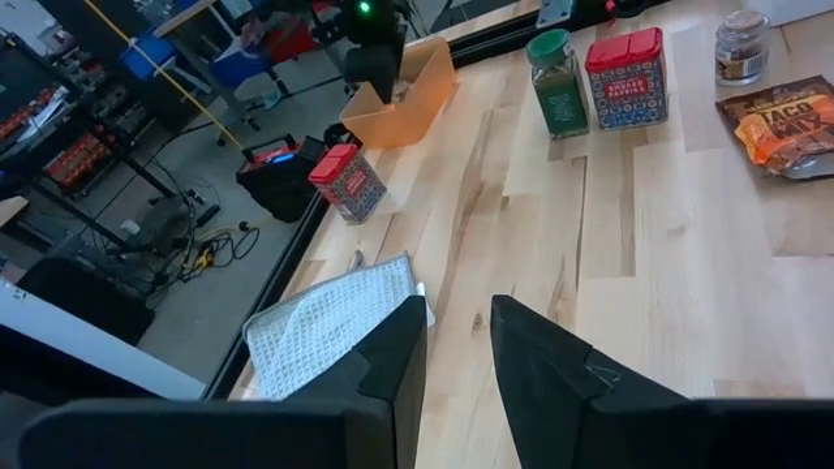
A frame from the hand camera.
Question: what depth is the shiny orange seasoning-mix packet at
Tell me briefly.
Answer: Roughly 0.355 metres.

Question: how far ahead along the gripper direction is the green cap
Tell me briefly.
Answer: Something like 0.357 metres.

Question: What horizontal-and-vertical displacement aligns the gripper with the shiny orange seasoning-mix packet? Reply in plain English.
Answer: Needs 0.294 metres right and 0.031 metres up to point at the shiny orange seasoning-mix packet.

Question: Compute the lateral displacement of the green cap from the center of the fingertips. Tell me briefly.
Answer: For the green cap: 0.115 metres right.

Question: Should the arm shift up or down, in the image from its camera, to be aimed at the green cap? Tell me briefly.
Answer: In the picture, up.

